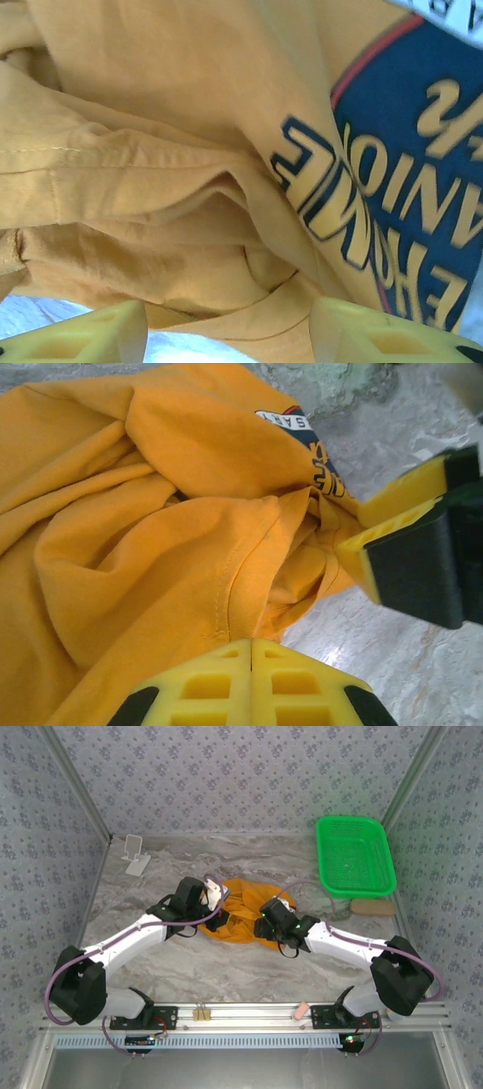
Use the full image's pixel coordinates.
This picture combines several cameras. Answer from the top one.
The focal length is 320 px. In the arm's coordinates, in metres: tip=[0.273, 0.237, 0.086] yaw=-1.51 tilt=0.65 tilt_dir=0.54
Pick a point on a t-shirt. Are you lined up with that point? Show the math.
T-shirt: pixel (168, 121)
Where the gripper would land, going straight down: (257, 293)
Gap right in the picture: about -0.027 m
Gap up in the picture: about 0.067 m
Picture right, in the arm's axes = (cos(yaw), sin(yaw)) = (cos(-1.51), sin(-1.51)) = (0.061, -0.998)
Picture up, in the arm's axes = (-sin(yaw), cos(yaw)) = (0.998, 0.061)
Move = gap right * picture right + gap up * picture up = -0.027 * (0.061, -0.998) + 0.067 * (0.998, 0.061) = (0.065, 0.031) m
Target = tip + move = (0.273, 0.237) + (0.065, 0.031) = (0.338, 0.268) m
Distance to move = sqrt(0.065^2 + 0.031^2) = 0.072 m
Lined up (within 0.02 m)? 0.072 >= 0.02, so no
